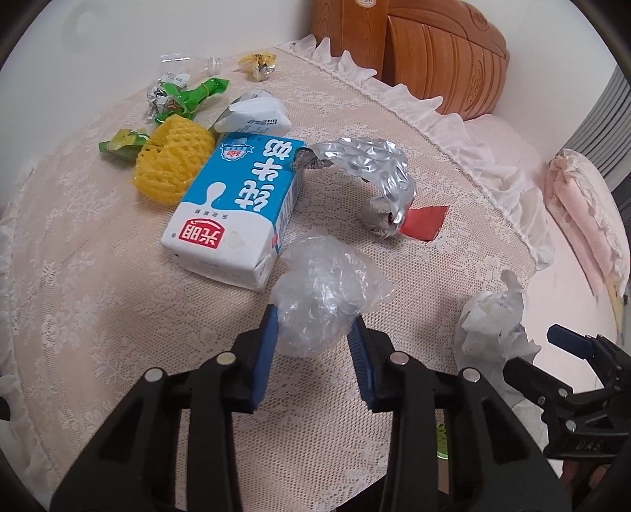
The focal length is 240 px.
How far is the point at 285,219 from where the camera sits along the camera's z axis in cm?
16.1

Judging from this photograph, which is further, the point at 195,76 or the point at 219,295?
the point at 195,76

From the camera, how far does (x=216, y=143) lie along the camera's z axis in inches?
6.60

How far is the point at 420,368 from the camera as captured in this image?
71 mm

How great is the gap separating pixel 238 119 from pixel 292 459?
8.63 inches

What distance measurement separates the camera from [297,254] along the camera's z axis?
0.413 ft

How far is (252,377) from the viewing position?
0.071 m

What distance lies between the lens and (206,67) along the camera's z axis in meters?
0.277

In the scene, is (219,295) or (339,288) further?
(219,295)

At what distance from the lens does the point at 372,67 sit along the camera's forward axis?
1.321 feet

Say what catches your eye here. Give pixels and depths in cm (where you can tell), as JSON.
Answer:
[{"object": "red scrap", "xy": [426, 224], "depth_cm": 15.8}, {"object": "clear plastic wad", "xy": [327, 299]}, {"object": "yellow wrapper", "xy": [258, 65], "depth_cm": 26.3}, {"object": "white folded pack", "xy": [252, 114], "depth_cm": 13.6}, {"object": "milk carton", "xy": [236, 205], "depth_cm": 13.2}, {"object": "yellow foam net", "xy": [170, 166]}]

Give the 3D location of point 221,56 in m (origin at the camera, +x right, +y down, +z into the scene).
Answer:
(-0.172, -0.384, 0.324)

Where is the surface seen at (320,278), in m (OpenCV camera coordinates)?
(0.004, 0.010, 0.114)

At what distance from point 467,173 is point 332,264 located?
220mm

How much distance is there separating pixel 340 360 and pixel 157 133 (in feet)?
0.747

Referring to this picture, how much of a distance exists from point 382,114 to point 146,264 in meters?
0.306

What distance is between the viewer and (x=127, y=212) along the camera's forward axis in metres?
0.174

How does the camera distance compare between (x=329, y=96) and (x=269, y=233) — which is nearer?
(x=269, y=233)
